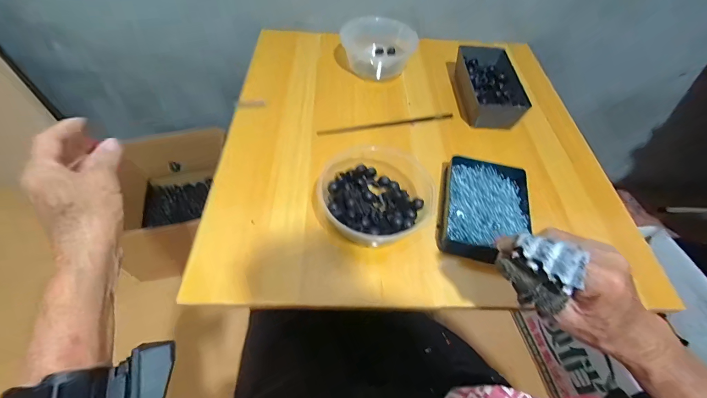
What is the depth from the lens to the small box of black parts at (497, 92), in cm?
58.7
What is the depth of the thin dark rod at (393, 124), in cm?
55.2
